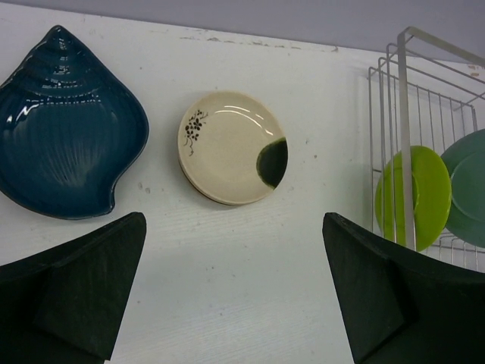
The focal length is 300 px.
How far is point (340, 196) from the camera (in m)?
0.47
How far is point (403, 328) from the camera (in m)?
0.07
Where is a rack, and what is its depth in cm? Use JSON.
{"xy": [402, 114], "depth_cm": 42.4}
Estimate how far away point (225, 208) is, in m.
0.40
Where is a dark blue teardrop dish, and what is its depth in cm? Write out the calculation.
Position in the image: (64, 125)
Opposite edges: (12, 199), (115, 77)
Size in the image = √((115 − 12)² + (199 − 77)²) = 160 px
Actual size ≈ 16.8 cm
Depth = focal length × actual size ÷ size in the image = 300 × 16.8 ÷ 160 = 31.5 cm
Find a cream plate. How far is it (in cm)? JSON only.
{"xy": [233, 148], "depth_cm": 39.7}
